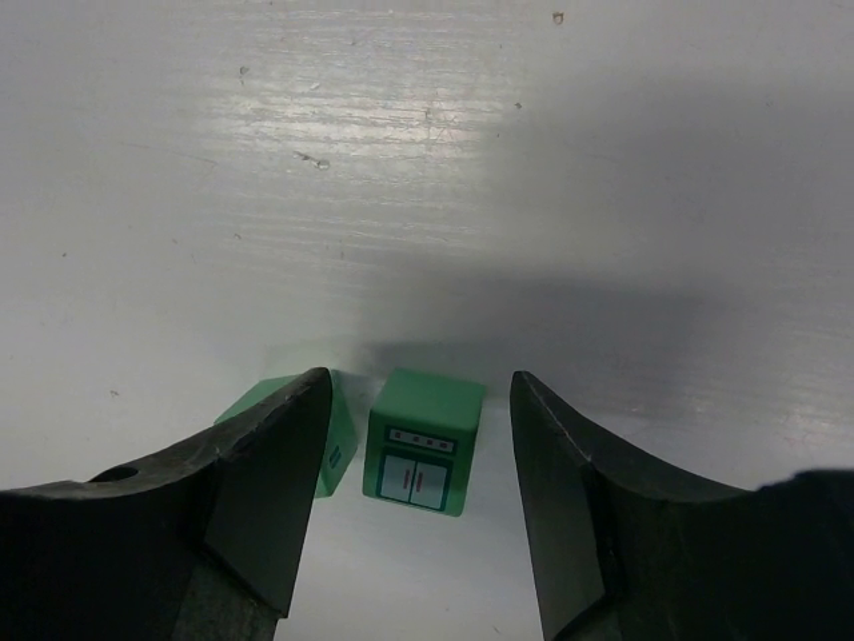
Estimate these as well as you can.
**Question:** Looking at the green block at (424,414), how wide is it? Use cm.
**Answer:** 2.9 cm

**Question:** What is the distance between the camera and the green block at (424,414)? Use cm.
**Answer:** 14.2 cm

